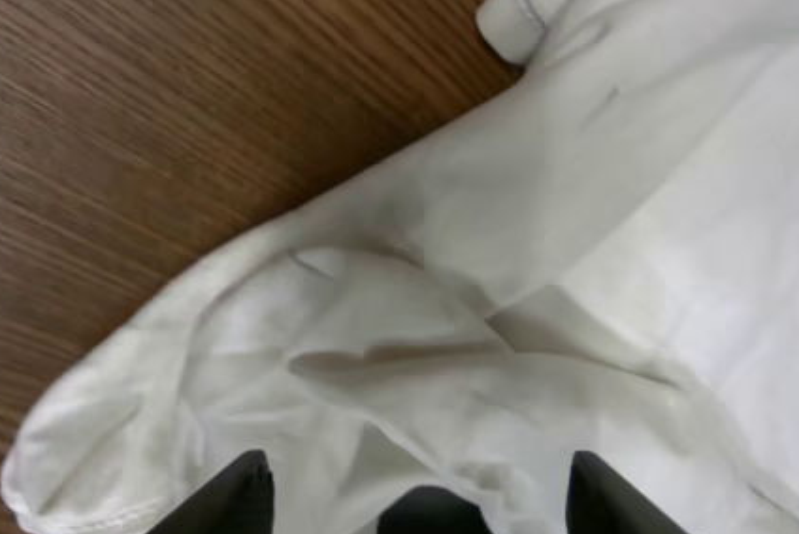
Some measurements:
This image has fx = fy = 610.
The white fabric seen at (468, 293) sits 0.07 m from the gripper's fingertips.
